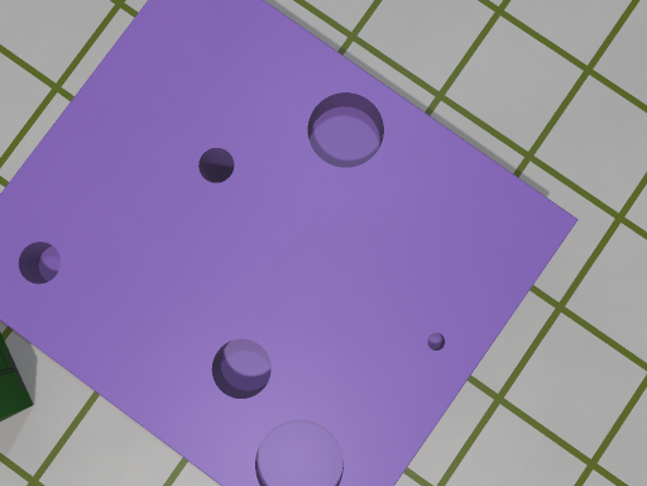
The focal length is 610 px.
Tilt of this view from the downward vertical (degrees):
4
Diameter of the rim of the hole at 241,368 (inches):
1
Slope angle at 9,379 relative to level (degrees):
90
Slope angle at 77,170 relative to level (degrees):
0
